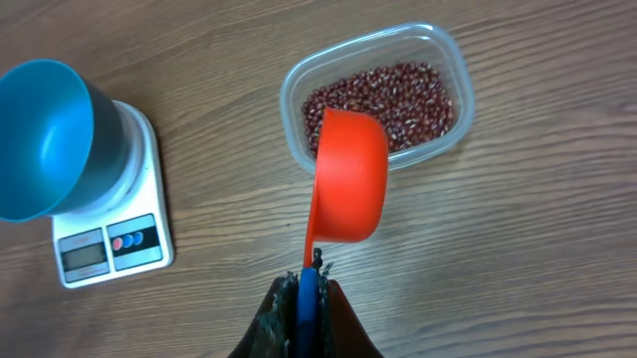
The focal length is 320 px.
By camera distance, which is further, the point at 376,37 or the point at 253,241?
the point at 253,241

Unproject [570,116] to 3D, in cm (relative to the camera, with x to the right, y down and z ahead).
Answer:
(23.9, -5.7, 30.0)

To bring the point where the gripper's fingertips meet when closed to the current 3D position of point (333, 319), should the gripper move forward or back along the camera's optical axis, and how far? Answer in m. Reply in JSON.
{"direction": "back", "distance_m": 0.027}

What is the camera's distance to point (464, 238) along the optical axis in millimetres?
306

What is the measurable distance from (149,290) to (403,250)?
0.966ft

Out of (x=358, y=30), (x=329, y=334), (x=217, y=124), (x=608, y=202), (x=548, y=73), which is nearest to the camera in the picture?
(x=329, y=334)

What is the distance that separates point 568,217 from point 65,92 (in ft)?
1.780

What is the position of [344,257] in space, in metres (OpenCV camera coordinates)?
(0.030, 0.081, 0.330)

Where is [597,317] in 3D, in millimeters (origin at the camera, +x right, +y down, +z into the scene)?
(239, 119, 271)

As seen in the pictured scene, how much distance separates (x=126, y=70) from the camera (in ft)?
1.433

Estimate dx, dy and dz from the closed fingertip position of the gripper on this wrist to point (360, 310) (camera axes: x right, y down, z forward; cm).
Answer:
(4.5, 9.7, 22.3)

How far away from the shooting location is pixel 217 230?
1.209ft

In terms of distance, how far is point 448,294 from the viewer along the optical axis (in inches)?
11.86

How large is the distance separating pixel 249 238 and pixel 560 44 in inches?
14.65

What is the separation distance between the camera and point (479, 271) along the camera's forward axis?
0.298 m

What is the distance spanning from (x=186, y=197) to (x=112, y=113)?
0.118 m

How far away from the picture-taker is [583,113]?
297 millimetres

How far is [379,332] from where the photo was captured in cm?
31.1

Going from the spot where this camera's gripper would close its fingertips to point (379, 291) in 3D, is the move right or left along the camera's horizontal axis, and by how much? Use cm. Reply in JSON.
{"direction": "right", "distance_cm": 6.3}

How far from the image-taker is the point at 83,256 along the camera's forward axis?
385 mm

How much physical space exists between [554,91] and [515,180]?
0.094 meters

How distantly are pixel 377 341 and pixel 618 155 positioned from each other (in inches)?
10.90

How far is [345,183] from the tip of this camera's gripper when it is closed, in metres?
0.039

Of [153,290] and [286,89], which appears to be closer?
[286,89]

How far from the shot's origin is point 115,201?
367 millimetres

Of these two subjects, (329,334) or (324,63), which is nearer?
(329,334)

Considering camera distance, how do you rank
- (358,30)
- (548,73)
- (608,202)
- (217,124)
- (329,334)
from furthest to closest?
(217,124) → (358,30) → (548,73) → (608,202) → (329,334)
